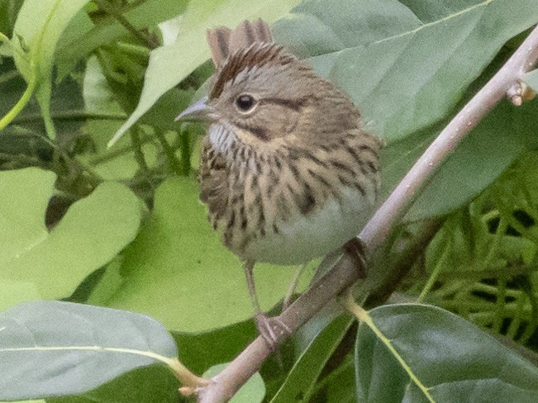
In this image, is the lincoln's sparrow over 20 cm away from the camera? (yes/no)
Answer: Yes
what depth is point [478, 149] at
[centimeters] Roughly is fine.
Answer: Looks like 34 cm.
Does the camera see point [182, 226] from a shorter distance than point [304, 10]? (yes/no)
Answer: No
